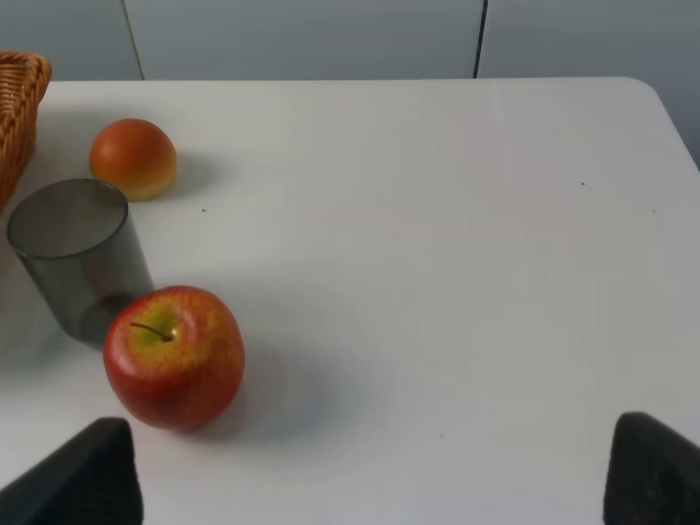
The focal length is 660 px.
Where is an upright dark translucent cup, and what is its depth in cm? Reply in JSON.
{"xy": [79, 255], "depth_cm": 37.2}
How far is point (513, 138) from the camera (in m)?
0.59
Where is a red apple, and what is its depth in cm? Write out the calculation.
Location: (174, 358)
Opposite edges: (145, 296), (208, 423)
Size in the image = √((208 − 145)² + (423 − 296)²) = 142 px
Real size ≈ 8.1 cm
Distance = focal length × real size / size in the image = 660 × 8.1 / 142 = 37.6 cm
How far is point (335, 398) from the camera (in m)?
0.41
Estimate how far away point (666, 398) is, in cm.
41.1
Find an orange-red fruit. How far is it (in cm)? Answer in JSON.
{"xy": [132, 158], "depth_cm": 51.6}
